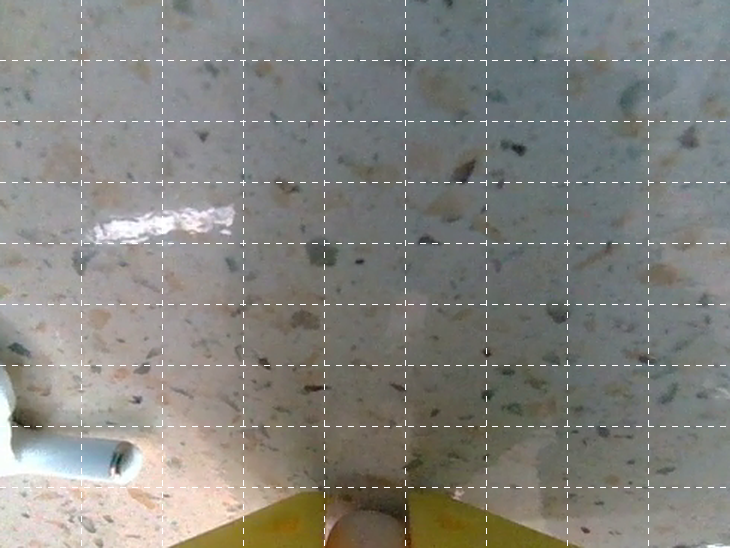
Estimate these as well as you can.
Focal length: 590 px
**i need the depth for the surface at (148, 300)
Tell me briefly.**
Depth: 71 mm.

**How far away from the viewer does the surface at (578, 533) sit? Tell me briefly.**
Estimated at 90 mm.

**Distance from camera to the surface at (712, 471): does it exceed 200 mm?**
No

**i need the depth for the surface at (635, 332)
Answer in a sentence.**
It's roughly 66 mm from the lens.

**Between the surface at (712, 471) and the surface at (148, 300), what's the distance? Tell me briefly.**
Close to 78 mm.

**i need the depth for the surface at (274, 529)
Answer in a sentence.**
I'd say 75 mm.

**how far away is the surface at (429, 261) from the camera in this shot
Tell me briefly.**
64 mm.

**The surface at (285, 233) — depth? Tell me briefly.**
63 mm or so.

